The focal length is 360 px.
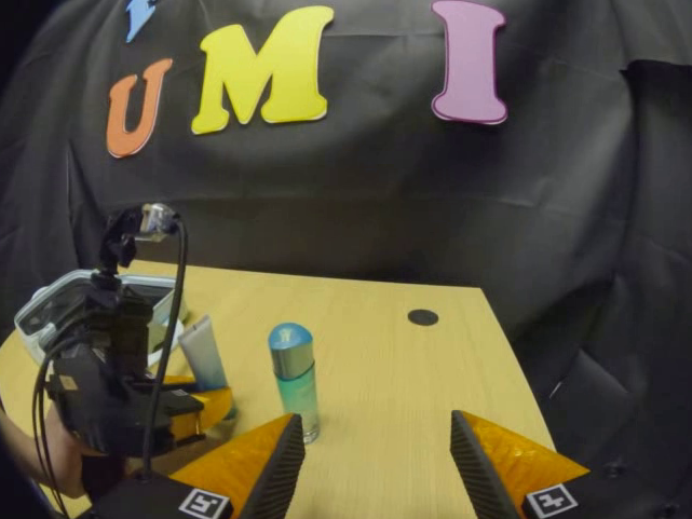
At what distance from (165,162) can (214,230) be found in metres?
0.277

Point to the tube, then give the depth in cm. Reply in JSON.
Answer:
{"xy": [204, 355], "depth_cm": 30.6}

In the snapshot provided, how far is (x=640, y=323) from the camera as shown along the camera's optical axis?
618 millimetres

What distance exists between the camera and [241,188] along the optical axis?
0.757 meters

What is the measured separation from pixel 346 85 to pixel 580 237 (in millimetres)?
673

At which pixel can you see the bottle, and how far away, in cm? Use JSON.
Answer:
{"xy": [294, 382], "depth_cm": 28.0}

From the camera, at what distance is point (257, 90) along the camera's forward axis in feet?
2.175

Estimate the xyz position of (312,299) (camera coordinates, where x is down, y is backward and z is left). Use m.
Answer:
(0.092, -0.683, 0.069)

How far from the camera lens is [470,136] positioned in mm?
633

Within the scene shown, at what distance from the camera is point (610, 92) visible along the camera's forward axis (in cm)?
54.7

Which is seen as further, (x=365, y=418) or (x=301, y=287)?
(x=301, y=287)

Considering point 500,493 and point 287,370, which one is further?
point 287,370

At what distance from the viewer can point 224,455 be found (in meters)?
0.102

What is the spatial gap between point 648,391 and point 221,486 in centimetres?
99.7

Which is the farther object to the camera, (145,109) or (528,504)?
(145,109)

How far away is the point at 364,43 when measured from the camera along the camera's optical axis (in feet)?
1.902

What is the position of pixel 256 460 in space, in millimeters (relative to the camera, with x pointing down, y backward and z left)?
(83, -102, 36)

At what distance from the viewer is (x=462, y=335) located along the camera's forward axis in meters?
0.546

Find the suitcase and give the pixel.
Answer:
(59, 306)

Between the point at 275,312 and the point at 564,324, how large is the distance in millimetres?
767
